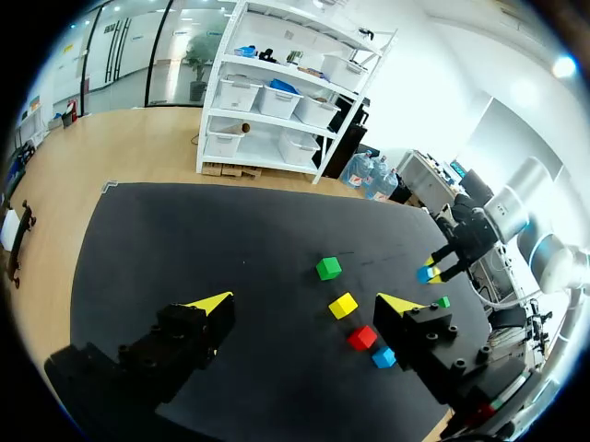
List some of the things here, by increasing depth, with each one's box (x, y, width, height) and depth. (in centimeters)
red cube: [348, 326, 29, 25], 25.5 cm
yellow cube: [328, 293, 30, 27], 28.8 cm
green cube: [316, 257, 26, 24], 32.5 cm
white plastic bin: [218, 76, 45, 35], 101.1 cm
white storage shelf: [221, 53, 137, 46], 102.1 cm
white plastic bin: [322, 54, 46, 37], 105.9 cm
white storage shelf: [209, 104, 127, 35], 115.4 cm
white plastic bin: [259, 85, 43, 34], 117.3 cm
cardboard tube: [218, 122, 32, 12], 124.3 cm
white plastic bin: [206, 131, 38, 26], 126.9 cm
white plastic bin: [294, 96, 46, 32], 130.9 cm
white plastic bin: [278, 130, 42, 36], 152.8 cm
white storage shelf: [203, 132, 115, 42], 155.9 cm
large water bottle: [340, 151, 33, 38], 196.2 cm
large water bottle: [362, 156, 27, 31], 198.0 cm
large water bottle: [365, 169, 33, 33], 199.5 cm

